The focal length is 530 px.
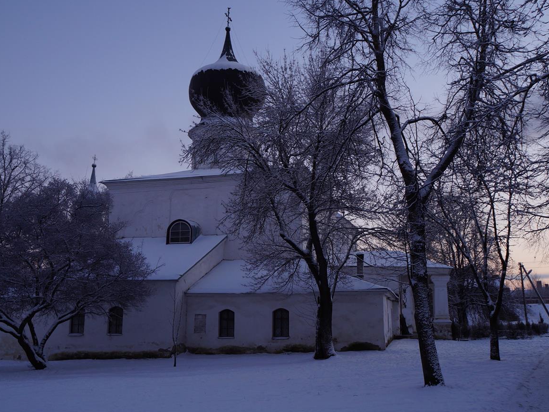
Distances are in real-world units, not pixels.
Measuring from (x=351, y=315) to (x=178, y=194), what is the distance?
36.7 ft

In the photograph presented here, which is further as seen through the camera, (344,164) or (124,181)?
(124,181)

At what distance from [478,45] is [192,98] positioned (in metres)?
22.6

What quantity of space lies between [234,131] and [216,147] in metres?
0.77

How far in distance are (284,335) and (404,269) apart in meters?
6.02

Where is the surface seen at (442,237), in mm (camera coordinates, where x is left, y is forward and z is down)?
(-5677, 17772, 1065)

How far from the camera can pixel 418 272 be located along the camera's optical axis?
11.4m

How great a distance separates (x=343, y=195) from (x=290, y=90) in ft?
12.1

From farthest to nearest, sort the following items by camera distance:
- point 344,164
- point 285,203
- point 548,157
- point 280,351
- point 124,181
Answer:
point 124,181
point 280,351
point 285,203
point 344,164
point 548,157

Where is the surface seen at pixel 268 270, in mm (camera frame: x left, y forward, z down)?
(235, 19947, 2458)

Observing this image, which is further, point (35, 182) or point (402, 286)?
point (402, 286)

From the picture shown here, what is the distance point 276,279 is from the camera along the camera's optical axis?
22.7 m

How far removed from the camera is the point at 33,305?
59.0 ft

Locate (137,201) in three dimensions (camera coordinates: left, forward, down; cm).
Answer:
(737, 2821, -24)

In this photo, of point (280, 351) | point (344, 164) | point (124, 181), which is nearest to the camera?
point (344, 164)

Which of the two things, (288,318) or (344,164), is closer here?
(344,164)

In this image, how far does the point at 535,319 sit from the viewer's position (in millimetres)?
55705

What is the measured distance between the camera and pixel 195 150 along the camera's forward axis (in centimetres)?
1654

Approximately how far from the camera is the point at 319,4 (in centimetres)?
1144

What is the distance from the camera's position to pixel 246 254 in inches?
1029

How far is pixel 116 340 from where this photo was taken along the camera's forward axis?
22571 mm

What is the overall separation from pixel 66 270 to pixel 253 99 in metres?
11.0

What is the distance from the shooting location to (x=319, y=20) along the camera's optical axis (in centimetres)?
1123
